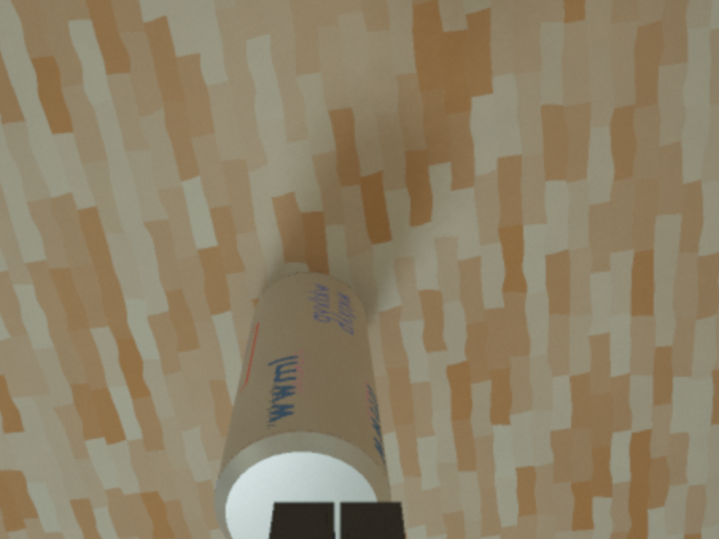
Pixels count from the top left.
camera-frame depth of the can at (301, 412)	20.1 centimetres
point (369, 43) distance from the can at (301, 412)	15.7 centimetres
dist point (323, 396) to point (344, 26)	15.3 centimetres
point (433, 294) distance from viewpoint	32.1 centimetres
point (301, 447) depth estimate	19.0 centimetres
